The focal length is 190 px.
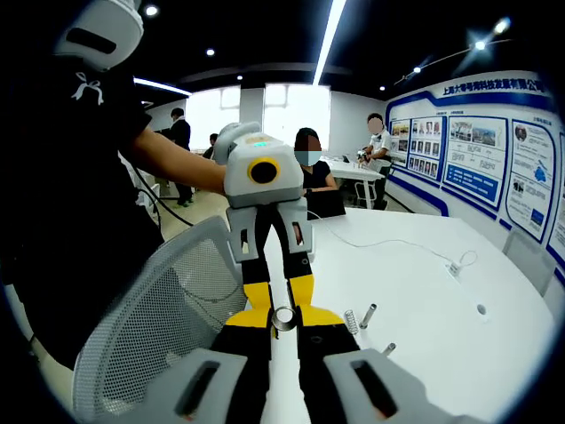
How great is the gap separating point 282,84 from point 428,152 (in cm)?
364.7

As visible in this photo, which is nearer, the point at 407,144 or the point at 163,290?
the point at 163,290

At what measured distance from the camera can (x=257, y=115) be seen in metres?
4.24

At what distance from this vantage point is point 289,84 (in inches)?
153.51

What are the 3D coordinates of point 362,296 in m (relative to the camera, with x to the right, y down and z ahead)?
(0.172, 0.180, 0.345)

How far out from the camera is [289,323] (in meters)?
0.10

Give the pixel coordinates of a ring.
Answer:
(282, 319)

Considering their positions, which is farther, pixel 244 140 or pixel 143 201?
pixel 143 201

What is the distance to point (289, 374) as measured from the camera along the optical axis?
19.4 centimetres

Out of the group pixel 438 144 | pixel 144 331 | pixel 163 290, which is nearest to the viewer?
pixel 144 331

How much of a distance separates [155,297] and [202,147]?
5.16 m

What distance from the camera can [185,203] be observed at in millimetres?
2978

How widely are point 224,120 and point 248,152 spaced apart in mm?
5009

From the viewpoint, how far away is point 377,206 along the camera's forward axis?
249.8 centimetres

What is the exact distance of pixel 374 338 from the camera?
243 mm

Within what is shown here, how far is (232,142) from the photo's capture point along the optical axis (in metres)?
0.17

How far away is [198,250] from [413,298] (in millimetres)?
469

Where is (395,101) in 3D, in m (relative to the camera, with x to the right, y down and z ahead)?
(2.615, -2.602, 3.215)
